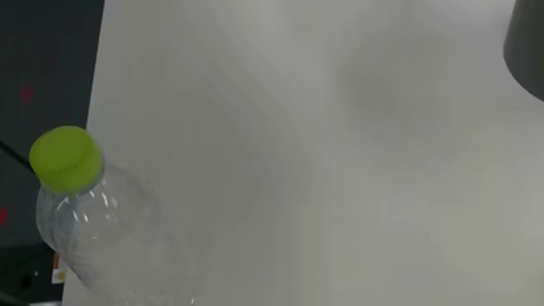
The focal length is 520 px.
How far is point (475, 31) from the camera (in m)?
0.591
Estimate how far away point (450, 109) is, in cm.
53.1
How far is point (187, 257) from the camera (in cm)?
44.3
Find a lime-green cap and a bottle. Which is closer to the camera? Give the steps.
Lime-green cap: pixel (62, 159), depth ≈ 24.6 cm
Bottle: pixel (115, 236), depth ≈ 27.9 cm
Compare the depths: 24.6 < 27.9
Closer: lime-green cap
